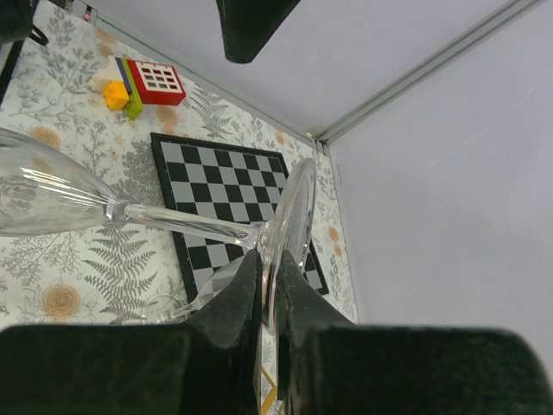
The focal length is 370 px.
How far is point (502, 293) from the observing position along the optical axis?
2.097 ft

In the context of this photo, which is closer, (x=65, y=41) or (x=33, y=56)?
(x=33, y=56)

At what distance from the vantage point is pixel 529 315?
0.602 m

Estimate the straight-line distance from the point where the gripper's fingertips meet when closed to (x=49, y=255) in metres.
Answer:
0.392

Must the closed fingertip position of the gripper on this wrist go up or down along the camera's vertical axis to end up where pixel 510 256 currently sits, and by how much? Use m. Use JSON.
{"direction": "down", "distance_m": 0.065}

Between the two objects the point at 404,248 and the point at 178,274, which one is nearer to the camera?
the point at 178,274

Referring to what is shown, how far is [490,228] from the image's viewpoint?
0.684 metres

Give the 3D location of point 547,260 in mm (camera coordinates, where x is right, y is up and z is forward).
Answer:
(440, -87, 606)

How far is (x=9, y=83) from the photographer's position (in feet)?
1.594

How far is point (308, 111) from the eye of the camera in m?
0.990

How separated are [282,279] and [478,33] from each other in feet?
2.948

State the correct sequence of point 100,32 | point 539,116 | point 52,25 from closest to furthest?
point 52,25 → point 100,32 → point 539,116

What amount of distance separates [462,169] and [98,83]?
2.235 feet

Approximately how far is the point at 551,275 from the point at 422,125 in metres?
0.406

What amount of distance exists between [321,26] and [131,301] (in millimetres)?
642

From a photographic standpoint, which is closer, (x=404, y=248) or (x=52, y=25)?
(x=52, y=25)

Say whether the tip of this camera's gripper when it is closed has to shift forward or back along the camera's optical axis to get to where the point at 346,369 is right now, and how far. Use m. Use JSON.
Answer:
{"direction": "back", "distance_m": 0.118}

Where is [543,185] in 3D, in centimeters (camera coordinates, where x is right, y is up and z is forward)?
(45.8, 3.8, 64.3)

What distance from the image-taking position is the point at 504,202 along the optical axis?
0.680 metres

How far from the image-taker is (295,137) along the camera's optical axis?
37.62 inches

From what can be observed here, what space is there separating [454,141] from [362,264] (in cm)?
33.0

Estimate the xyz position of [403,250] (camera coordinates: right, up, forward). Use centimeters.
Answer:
(27.1, -9.1, 79.7)

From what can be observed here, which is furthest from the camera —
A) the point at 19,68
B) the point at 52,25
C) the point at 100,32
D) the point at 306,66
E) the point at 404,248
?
the point at 306,66

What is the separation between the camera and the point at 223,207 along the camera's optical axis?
63.6 cm

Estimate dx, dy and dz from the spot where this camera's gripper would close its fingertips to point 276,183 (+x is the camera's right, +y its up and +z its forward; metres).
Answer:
(0.003, 0.069, 0.621)

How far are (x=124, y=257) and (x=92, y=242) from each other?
4.6 cm

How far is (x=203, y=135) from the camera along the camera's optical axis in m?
0.707
